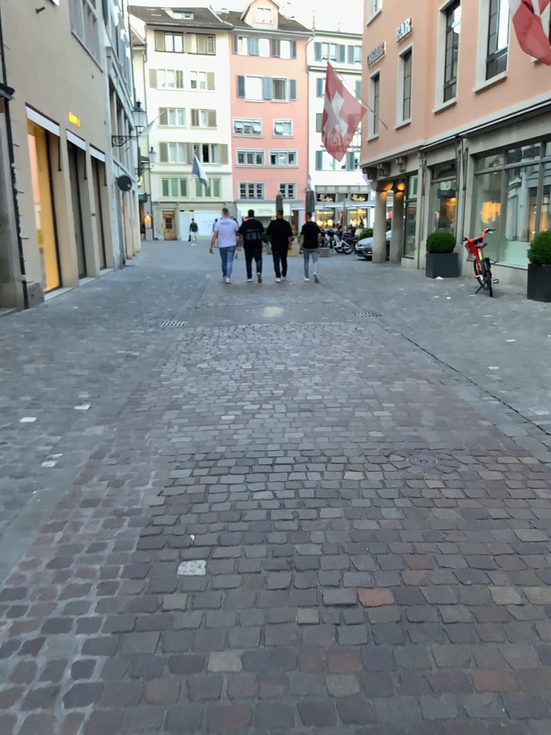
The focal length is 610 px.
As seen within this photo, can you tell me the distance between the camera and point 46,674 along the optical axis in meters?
1.82

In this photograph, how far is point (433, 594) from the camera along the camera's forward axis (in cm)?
216

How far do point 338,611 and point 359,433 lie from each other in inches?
75.3

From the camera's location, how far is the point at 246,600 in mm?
2139

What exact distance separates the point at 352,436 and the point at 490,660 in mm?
2078

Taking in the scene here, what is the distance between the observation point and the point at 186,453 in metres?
3.61

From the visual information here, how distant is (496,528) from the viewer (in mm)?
2627

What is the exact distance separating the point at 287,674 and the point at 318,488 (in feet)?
4.42

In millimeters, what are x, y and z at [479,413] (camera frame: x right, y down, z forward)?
(1431, 377, 4293)

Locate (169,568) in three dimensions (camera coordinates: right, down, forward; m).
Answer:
(-0.40, 0.80, 2.37)

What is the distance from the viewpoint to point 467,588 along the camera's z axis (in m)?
2.19

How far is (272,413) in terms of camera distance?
4355 millimetres

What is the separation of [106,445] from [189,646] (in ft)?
6.82

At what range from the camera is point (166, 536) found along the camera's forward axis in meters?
2.62

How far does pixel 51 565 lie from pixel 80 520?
394 millimetres

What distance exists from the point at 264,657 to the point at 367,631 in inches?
13.7

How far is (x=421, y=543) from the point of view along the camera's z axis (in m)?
2.52

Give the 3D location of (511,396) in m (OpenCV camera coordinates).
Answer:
(1.81, 0.28, 4.70)
